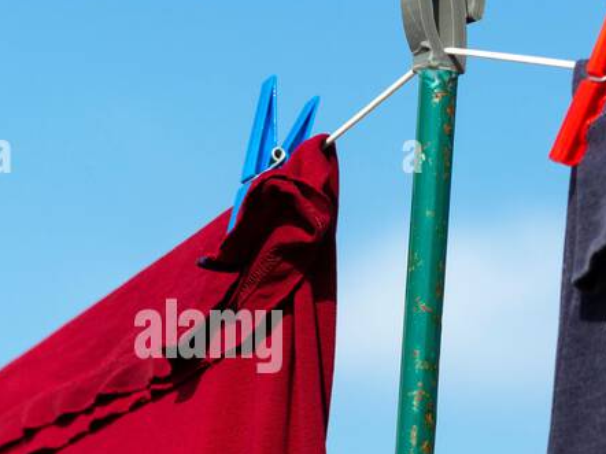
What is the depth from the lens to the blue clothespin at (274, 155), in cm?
159.4
